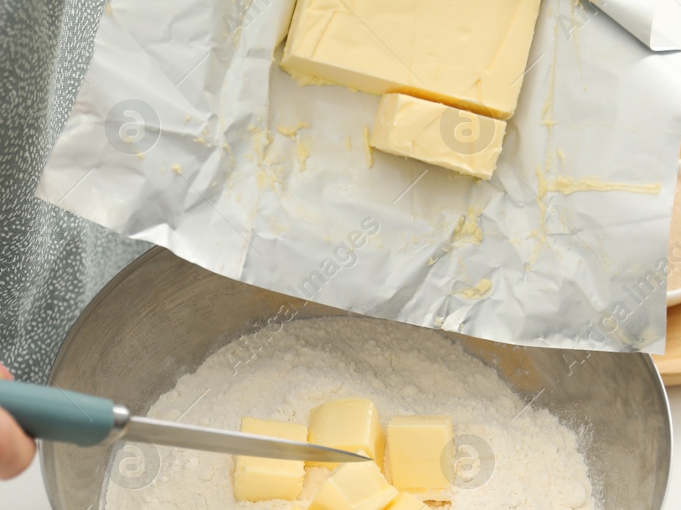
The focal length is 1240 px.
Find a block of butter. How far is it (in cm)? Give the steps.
Pixel: (408, 29)
Opposite edges: (296, 5), (526, 54)
Size in the image = √((526 − 296)² + (54 − 5)²) = 235 px
Physical size ≈ 7.9 cm
Distance = focal length × physical size / size in the image = 1240 × 7.9 / 235 = 41.7 cm
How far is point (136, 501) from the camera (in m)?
0.415
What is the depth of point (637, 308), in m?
0.415
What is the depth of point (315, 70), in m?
0.426
